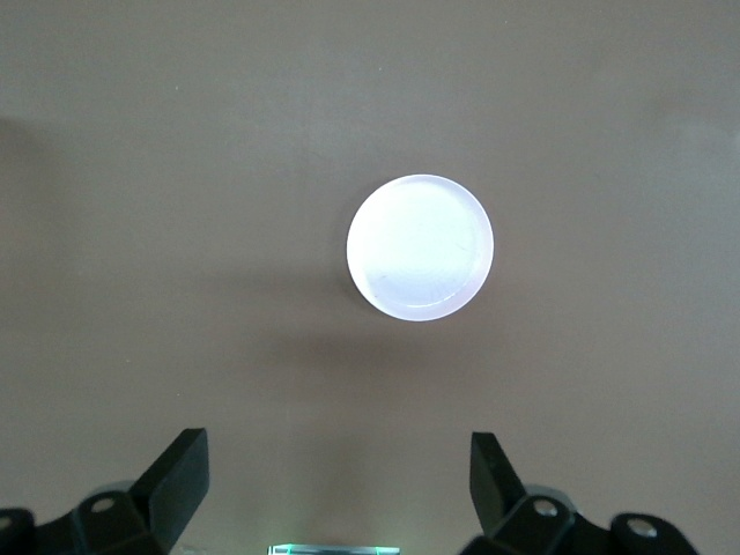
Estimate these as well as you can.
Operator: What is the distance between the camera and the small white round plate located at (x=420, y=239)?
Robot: roughly 574mm
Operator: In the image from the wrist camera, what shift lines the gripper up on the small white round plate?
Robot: 76mm to the right / 62mm up
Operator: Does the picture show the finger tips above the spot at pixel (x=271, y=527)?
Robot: yes
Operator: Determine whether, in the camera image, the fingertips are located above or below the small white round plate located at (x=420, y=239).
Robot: below
